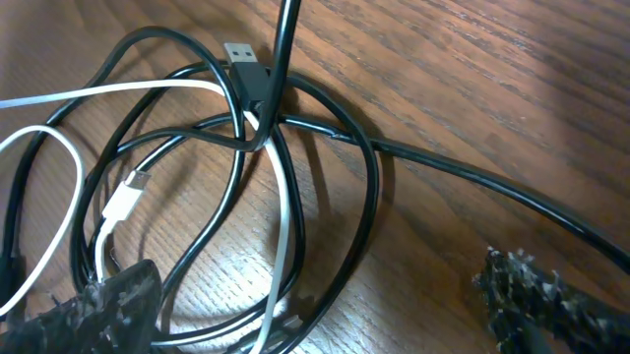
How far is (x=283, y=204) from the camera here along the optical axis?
0.124 metres

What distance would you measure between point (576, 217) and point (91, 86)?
0.754 ft

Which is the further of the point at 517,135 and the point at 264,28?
the point at 264,28

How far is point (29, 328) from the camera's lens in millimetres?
61

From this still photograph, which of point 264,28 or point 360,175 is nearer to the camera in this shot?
point 360,175

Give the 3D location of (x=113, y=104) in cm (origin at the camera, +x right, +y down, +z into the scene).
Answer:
(-10.7, -3.8, 17.1)

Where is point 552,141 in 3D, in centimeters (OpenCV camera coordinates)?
(8.2, -1.2, 10.8)

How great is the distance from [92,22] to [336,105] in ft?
0.535

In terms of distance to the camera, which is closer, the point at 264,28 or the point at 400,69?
the point at 400,69

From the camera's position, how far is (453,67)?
122mm

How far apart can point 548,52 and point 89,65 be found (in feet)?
0.735

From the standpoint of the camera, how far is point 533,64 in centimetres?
11.4

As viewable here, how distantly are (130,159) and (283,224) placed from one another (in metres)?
0.094

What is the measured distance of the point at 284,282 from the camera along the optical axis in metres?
0.125

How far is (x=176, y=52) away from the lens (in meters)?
0.164

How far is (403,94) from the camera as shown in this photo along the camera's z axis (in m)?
0.126

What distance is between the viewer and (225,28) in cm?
15.6

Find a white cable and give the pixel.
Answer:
(285, 221)
